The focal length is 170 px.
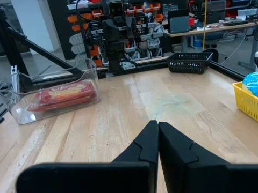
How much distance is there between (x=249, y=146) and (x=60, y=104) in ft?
1.491

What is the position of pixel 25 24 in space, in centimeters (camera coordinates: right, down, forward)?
(-270.0, -188.2, 466.1)

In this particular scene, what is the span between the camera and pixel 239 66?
2843 mm

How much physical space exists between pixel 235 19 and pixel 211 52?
8.598 feet

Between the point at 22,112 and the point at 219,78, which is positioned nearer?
the point at 22,112

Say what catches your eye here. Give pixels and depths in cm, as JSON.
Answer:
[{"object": "red food packet", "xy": [66, 95], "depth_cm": 49.3}]

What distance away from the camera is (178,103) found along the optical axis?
44.9cm

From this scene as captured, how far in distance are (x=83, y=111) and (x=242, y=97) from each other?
39.6 centimetres

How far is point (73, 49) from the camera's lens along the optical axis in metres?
2.761

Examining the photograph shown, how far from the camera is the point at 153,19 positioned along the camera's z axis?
217.4 cm

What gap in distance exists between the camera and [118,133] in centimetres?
37.8

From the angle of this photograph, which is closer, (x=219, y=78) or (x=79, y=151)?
(x=79, y=151)

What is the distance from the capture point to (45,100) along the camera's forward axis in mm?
481

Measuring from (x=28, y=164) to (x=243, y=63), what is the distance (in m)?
3.342

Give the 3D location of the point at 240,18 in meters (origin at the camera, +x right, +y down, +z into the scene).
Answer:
(1.683, -1.188, 2.487)

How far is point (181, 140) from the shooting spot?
0.244 ft

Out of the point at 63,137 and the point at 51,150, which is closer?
the point at 51,150

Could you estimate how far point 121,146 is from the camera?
33.5 cm
